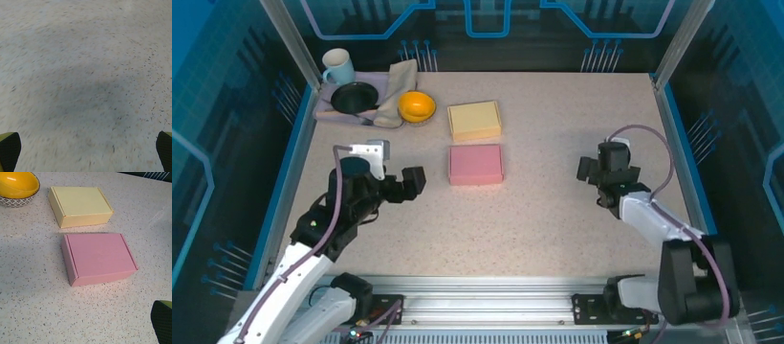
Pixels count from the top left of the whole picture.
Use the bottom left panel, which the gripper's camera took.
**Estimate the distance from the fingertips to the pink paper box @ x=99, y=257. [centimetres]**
26.1 cm

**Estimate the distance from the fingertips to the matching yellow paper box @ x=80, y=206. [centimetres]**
35.0 cm

